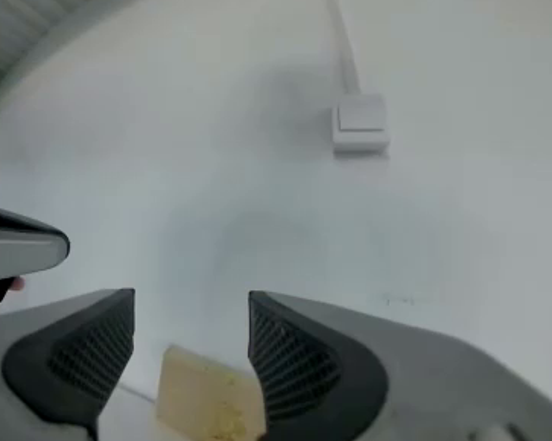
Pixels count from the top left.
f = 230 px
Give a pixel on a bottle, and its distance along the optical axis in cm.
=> no bottle in this image
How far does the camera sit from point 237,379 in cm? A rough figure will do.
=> 36
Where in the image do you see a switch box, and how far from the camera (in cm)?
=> 359,123, 35 cm
